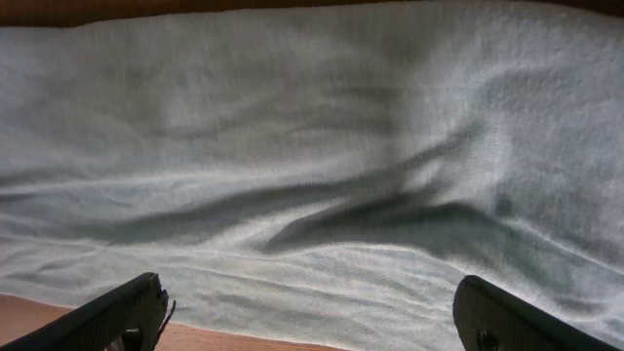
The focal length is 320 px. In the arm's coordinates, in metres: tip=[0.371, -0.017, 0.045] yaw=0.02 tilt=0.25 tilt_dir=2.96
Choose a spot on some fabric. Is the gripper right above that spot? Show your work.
Fabric: at (315, 160)
Going straight down, the gripper lands at: (339, 209)
Error right in the image ≈ -0.012 m
Error up in the image ≈ 0.022 m
Image right, in the arm's axes = (cos(yaw), sin(yaw)) = (cos(0.02), sin(0.02)) = (1.000, 0.020)
Image up, in the arm's axes = (-sin(yaw), cos(yaw)) = (-0.020, 1.000)
Move = error right * image right + error up * image up = -0.012 * (1.000, 0.020) + 0.022 * (-0.020, 1.000) = (-0.012, 0.022) m
New position = tip + move = (0.371, -0.017) + (-0.012, 0.022) = (0.359, 0.005) m
Length of the move = sqrt((-0.012)^2 + 0.022^2) = 0.025 m
Lined up (within 0.02 m)? 0.025 >= 0.02, so no
